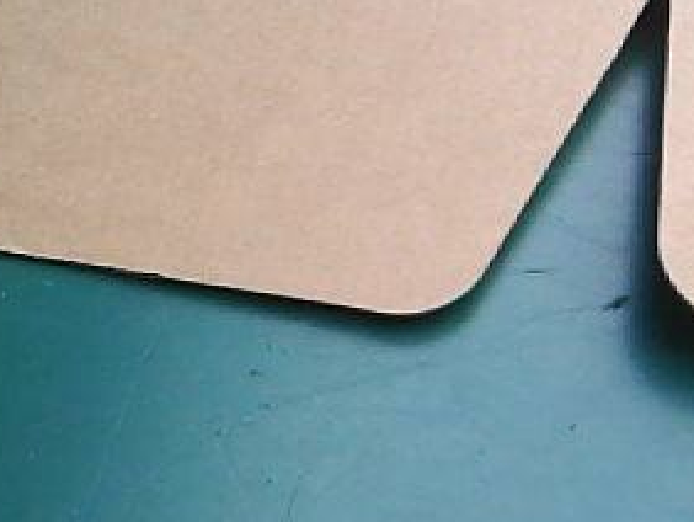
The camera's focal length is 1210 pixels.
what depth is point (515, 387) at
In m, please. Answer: 0.243
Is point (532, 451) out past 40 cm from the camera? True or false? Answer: false
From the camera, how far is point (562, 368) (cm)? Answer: 24.6
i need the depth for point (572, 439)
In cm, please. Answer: 23.7
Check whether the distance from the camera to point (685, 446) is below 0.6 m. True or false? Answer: true
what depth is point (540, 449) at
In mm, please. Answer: 236
